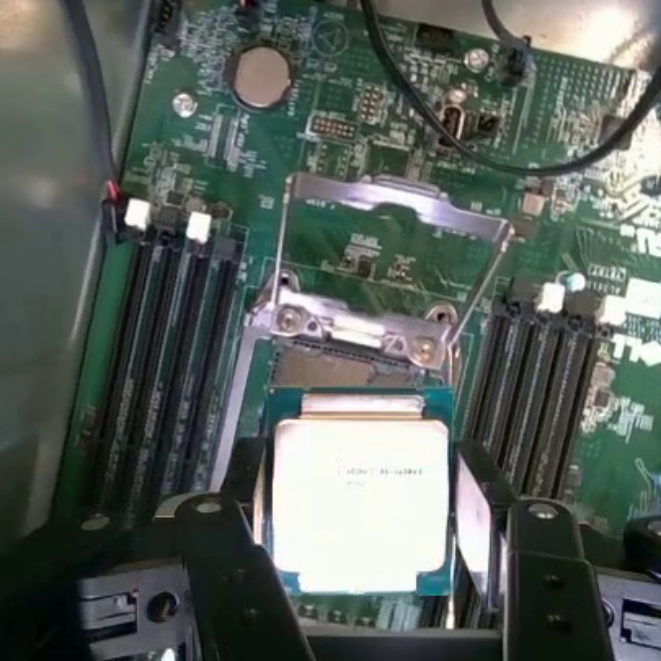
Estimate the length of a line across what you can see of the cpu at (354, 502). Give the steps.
True size: about 4.4 cm
Edge pixels: (354, 592), (356, 390)
Size in the image = sqrt((356 - 354)^2 + (592 - 390)^2) = 202 px
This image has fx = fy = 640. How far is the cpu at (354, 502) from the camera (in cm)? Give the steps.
Distance = focal length * true size / size in the image = 640 * 4.4 / 202 = 13.9 cm
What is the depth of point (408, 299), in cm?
22.4
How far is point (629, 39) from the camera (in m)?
0.233
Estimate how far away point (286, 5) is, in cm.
22.3
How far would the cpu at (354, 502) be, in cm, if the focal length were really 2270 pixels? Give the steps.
Distance = focal length * true size / size in the image = 2270 * 4.4 / 202 = 49.4 cm
